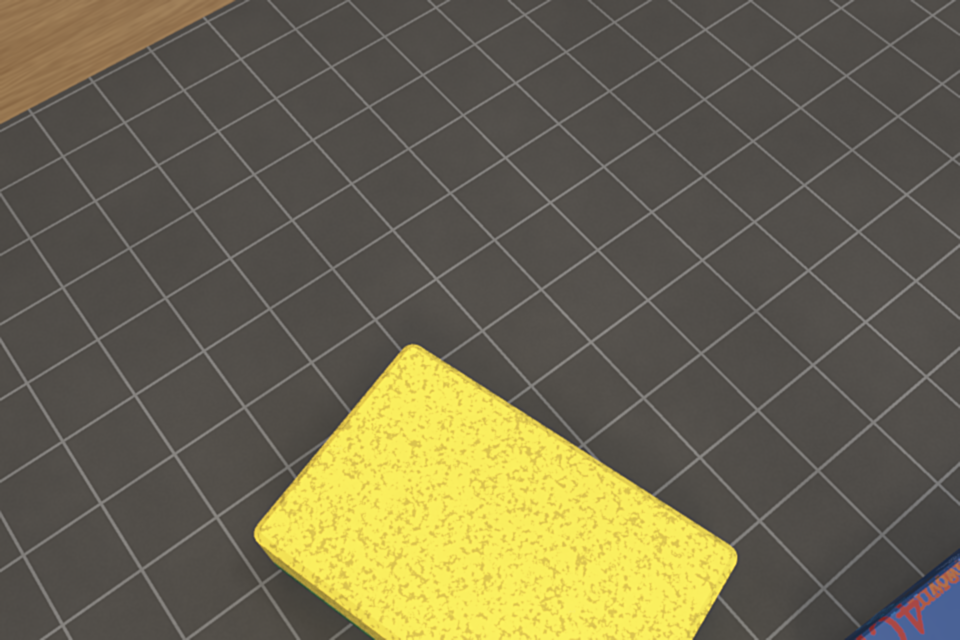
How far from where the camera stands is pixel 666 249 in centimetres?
31.4

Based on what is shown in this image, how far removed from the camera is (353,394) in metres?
0.290

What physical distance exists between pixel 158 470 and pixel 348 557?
0.075 metres

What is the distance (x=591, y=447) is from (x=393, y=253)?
91 mm

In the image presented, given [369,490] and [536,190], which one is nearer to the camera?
[369,490]

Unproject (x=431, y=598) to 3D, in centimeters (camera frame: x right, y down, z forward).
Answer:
(-1.2, 6.8, 23.3)

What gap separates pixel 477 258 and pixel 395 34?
0.339ft

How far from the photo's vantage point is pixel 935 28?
35.9 cm

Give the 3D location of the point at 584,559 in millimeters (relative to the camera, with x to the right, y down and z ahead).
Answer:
(26, 59, 237)

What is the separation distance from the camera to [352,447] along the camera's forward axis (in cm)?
25.1

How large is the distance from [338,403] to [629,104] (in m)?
0.150

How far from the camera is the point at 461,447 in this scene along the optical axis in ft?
0.823

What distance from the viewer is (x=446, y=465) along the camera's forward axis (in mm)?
249

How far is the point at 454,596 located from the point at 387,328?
0.096 meters

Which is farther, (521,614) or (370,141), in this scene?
(370,141)

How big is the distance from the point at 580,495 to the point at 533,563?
21 mm

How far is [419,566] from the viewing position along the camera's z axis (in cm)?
23.6

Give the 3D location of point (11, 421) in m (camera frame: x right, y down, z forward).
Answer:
(-0.140, 0.030, 0.287)

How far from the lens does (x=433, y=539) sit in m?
0.240

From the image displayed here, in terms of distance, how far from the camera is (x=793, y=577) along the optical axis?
10.37 inches
